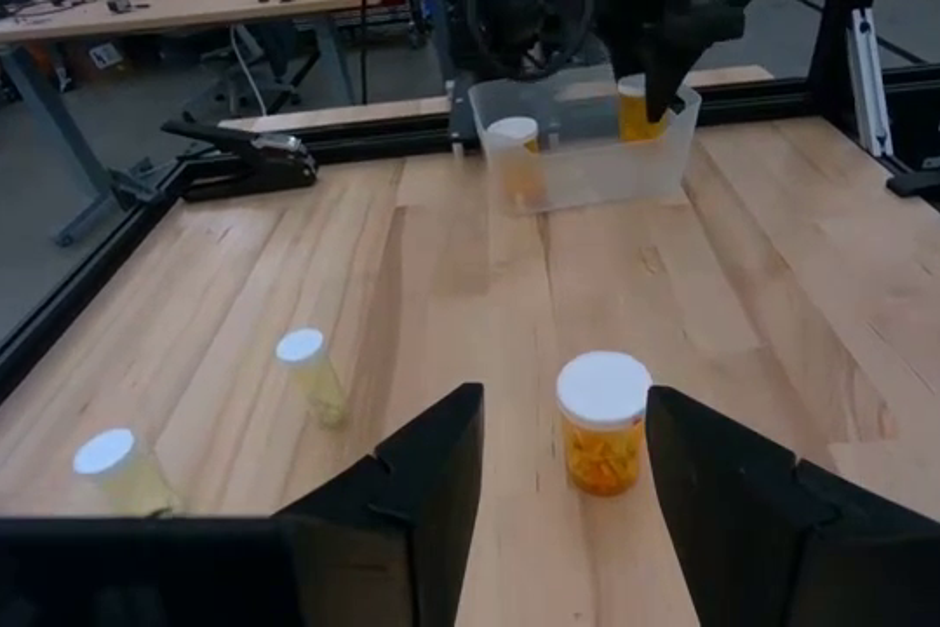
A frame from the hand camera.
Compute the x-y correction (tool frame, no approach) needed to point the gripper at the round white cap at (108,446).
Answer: left by 8.3 in, down by 3.7 in
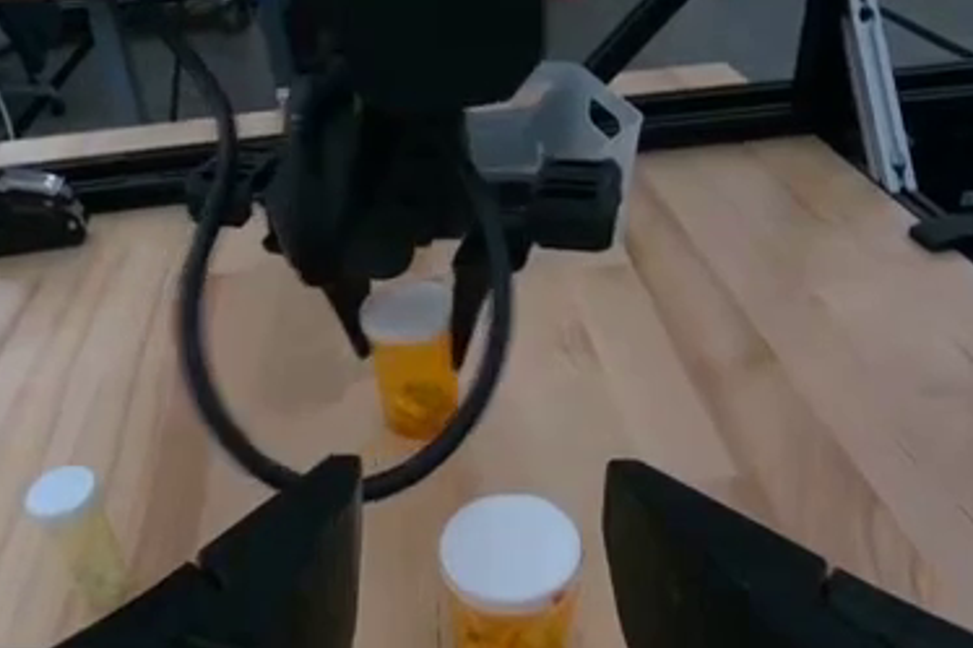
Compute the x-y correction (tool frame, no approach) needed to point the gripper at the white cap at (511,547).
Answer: right by 0.7 in, down by 3.7 in
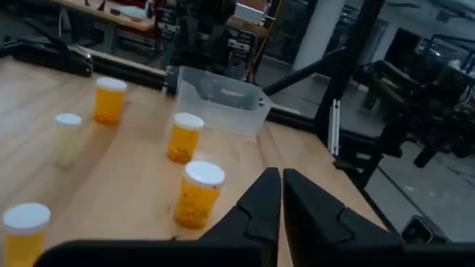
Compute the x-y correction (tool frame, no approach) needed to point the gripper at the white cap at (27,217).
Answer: left by 6.7 in, down by 2.8 in
